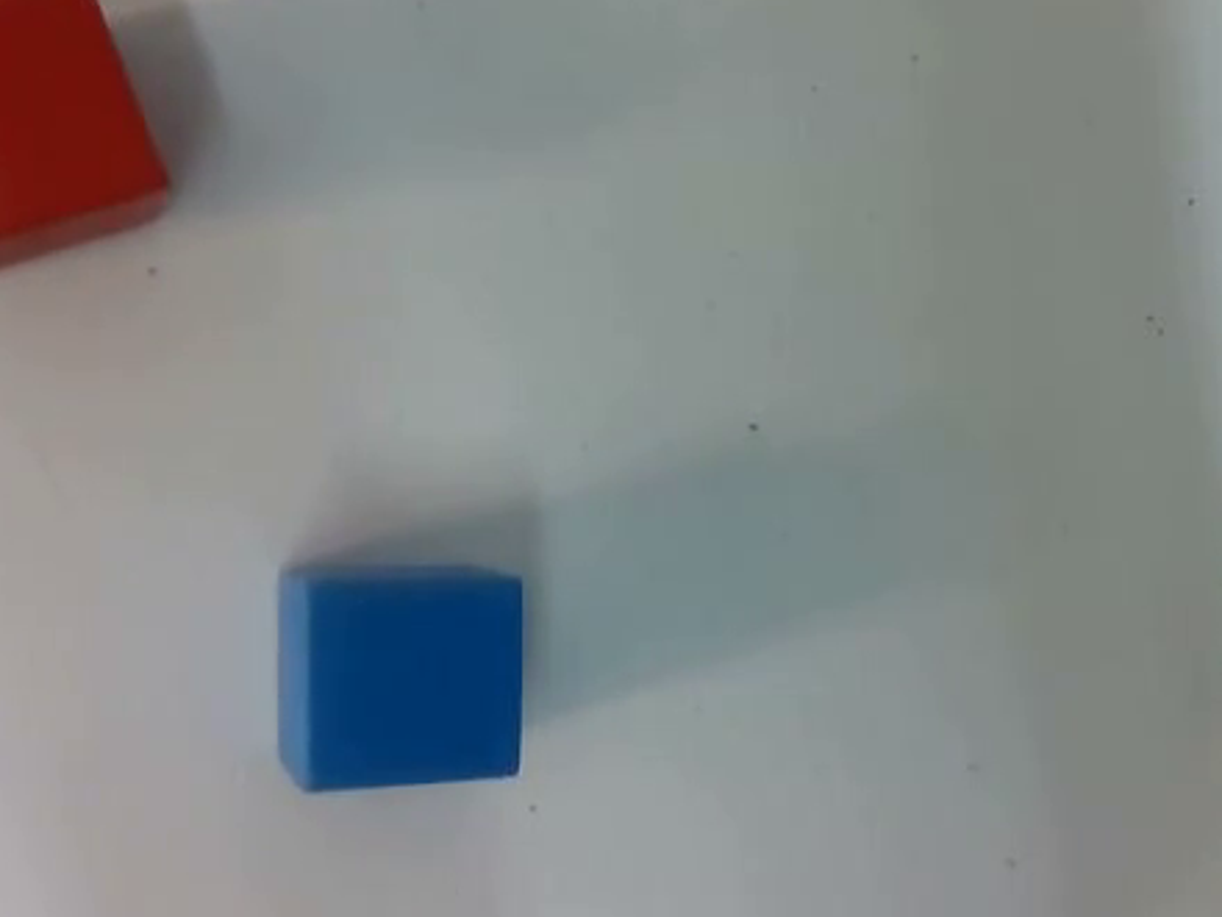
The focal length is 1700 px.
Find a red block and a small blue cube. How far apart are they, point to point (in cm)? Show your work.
Red block: at (56, 115), depth ≈ 21.4 cm
Small blue cube: at (401, 682), depth ≈ 23.1 cm
Difference in the image plane ≈ 8.2 cm
Depth difference = 23.1 - 21.4 = 1.7 cm
Total distance = √(difference in the image plane² + depth difference²) = √(8.2² + 1.7²) = 8.4 cm
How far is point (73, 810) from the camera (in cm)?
23.9
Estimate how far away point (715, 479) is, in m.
0.281
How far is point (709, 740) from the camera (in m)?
0.280
